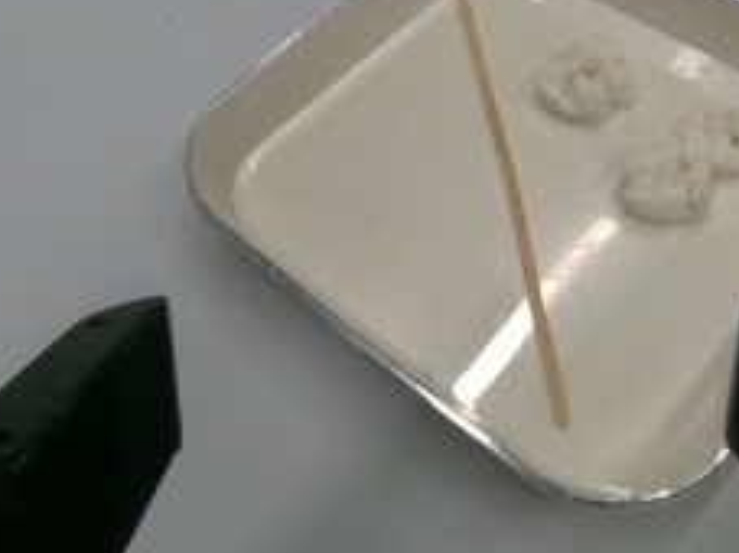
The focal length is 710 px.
Which one's further back, the spot at pixel (x=698, y=37) or the lumps near (x=669, y=167)?
Answer: spot at pixel (x=698, y=37)
The spot at pixel (x=551, y=229) to the spot at pixel (x=193, y=522), how far? Use centimetres. Number only.
Answer: 11.3
Does the tray near (x=310, y=69) fall at a range of less than 12 cm from the camera?
Answer: No
Estimate the distance that separates the lumps near (x=669, y=167) and the stick near (x=515, y=213). Use centimetres. Number only.
Answer: 4.0
Do you think the spot at pixel (x=193, y=522) or the stick near (x=515, y=213) is closer to the camera?
Answer: spot at pixel (x=193, y=522)
Depth reading at the spot at pixel (x=558, y=307)? Use centimetres. Number only.
Answer: 17.3
Work out how far the spot at pixel (x=682, y=300) is from the camera's viewpoint. Use centimetres. Number only.
Answer: 17.2
